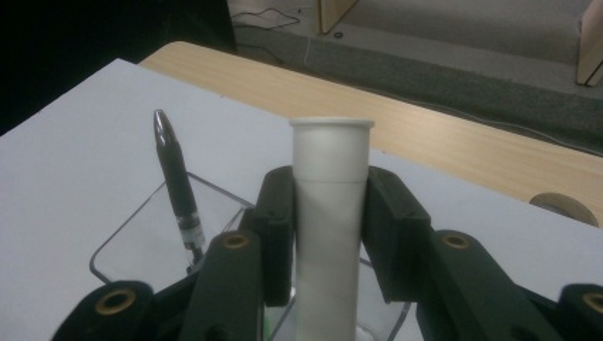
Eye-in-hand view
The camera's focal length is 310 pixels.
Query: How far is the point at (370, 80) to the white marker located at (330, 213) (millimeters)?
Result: 1449 mm
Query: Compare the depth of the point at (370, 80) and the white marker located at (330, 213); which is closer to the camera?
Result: The white marker located at (330, 213)
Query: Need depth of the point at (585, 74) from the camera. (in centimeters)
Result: 125.4 cm
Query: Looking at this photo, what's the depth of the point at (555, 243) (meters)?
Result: 0.224 m
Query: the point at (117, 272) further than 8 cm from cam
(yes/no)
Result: Yes
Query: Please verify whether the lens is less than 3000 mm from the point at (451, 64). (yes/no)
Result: Yes
